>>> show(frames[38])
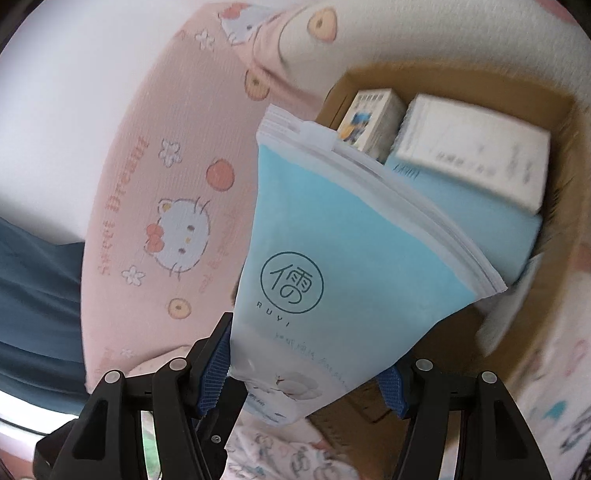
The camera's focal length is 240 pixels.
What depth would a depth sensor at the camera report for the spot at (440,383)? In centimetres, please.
It's 5.9 cm away.
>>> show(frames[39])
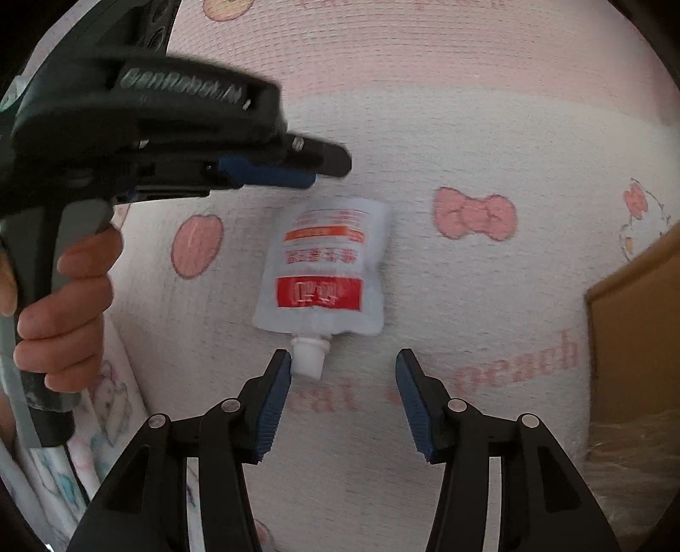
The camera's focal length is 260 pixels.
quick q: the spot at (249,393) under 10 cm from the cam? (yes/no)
Yes
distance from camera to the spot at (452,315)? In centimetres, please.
About 12.8 cm.
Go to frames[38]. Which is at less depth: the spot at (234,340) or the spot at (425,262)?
It's the spot at (425,262).
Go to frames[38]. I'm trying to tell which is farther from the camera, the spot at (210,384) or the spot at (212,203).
The spot at (212,203) is further.
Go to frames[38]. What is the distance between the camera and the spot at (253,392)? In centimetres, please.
Somewhere near 10.5 cm.
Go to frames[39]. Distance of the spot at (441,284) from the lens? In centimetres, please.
Maybe 13.2 cm.
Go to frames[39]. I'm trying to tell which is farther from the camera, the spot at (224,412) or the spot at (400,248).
the spot at (400,248)
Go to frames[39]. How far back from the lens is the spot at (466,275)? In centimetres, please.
It's roughly 12.9 cm from the lens.
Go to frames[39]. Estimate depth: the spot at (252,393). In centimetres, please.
About 8.3 cm from the camera.
